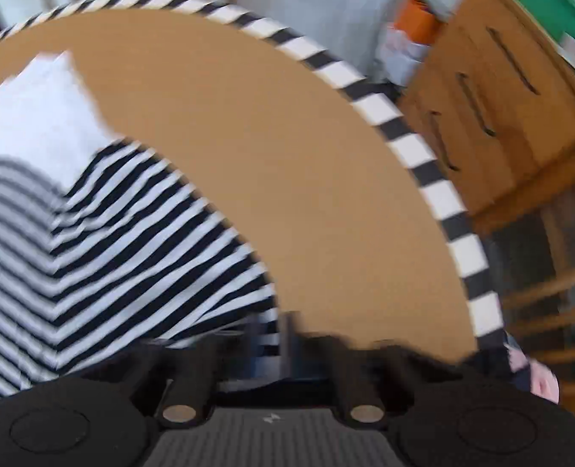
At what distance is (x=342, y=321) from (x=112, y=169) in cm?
18.7

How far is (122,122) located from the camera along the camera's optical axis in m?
0.215

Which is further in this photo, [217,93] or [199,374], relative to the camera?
[217,93]

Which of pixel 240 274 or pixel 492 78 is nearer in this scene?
pixel 240 274

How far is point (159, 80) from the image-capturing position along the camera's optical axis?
238 mm

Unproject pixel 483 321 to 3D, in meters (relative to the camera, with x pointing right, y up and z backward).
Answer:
(0.142, -0.061, -0.194)

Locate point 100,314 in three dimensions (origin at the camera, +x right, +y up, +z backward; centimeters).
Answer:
(-11.6, -4.9, -17.1)

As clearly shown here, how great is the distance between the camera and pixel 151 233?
192 millimetres

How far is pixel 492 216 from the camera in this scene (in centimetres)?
57.4

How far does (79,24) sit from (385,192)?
0.374 metres

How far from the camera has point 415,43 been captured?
2.387ft

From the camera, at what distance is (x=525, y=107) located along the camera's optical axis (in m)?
0.427

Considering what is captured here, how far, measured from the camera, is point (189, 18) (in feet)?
0.853

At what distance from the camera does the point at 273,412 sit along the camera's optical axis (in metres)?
0.056

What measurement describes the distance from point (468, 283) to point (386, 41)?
3.041 feet

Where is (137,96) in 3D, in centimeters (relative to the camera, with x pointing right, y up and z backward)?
(-12.4, 11.6, -22.9)

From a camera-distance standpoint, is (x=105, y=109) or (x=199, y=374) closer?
(x=199, y=374)

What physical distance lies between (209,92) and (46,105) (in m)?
0.157

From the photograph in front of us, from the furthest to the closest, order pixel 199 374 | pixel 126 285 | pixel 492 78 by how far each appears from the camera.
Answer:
pixel 492 78
pixel 126 285
pixel 199 374

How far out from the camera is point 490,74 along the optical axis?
0.494 meters

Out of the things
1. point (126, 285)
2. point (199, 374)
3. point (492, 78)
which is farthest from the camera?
point (492, 78)

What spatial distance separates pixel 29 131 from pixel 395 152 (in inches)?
12.27

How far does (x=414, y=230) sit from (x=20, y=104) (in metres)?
0.371
